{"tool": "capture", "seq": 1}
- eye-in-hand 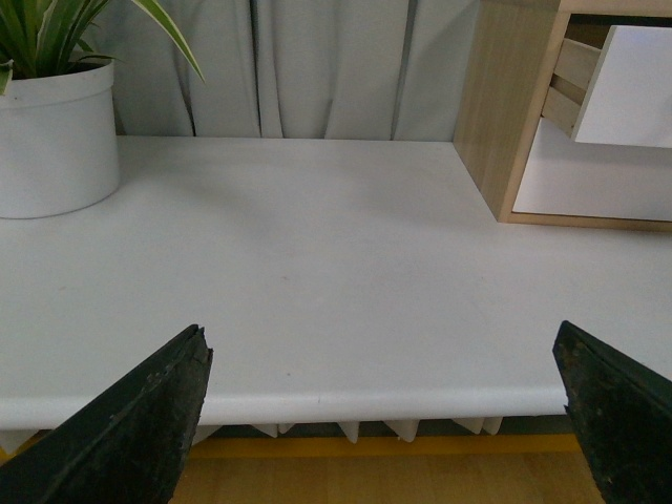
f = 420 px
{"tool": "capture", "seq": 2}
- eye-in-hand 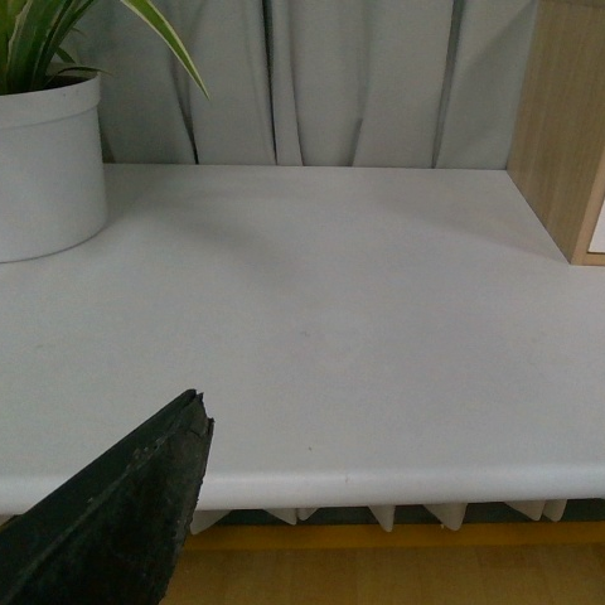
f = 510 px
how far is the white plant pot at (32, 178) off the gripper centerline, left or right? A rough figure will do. Left 0.28 meters.
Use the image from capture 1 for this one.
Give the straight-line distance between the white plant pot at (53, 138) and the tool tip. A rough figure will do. 0.42 meters.
